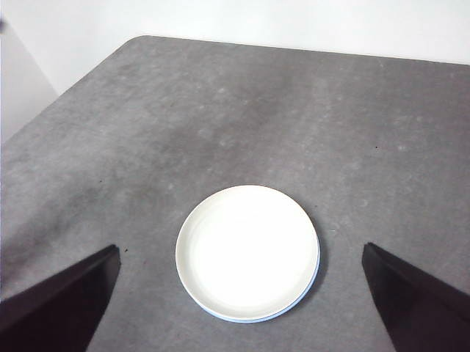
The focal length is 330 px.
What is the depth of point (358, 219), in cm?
50.1
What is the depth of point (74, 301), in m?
0.095
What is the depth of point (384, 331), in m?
0.399
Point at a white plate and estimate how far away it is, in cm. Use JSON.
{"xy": [312, 277], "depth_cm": 43.5}
